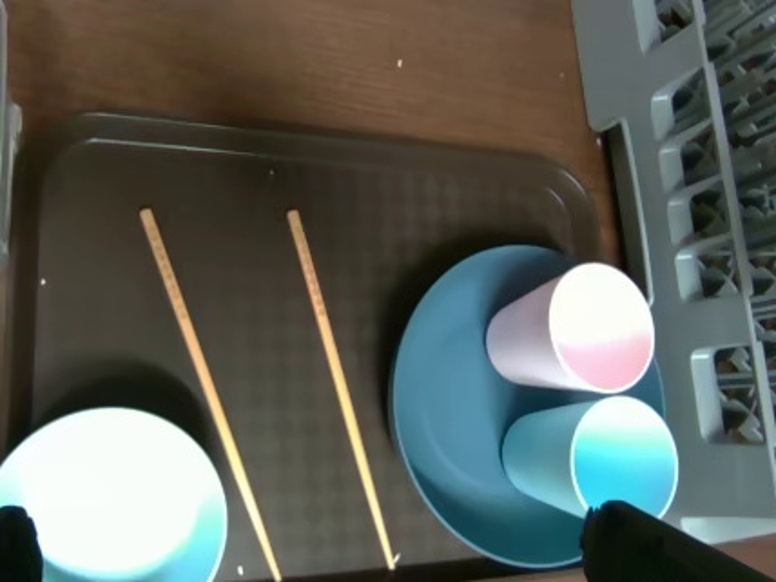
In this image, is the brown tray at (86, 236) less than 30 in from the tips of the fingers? yep
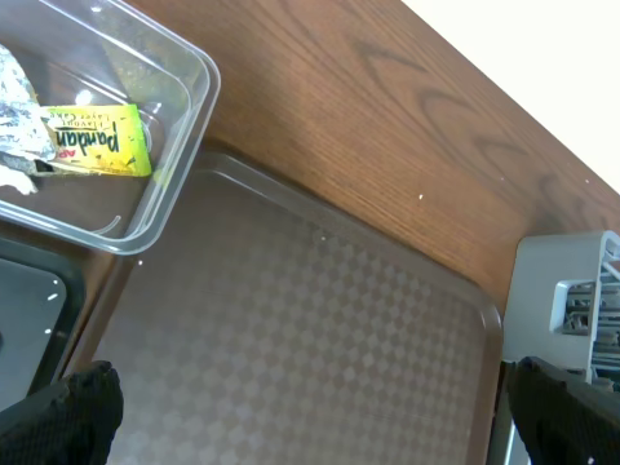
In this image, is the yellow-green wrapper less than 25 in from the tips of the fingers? yep
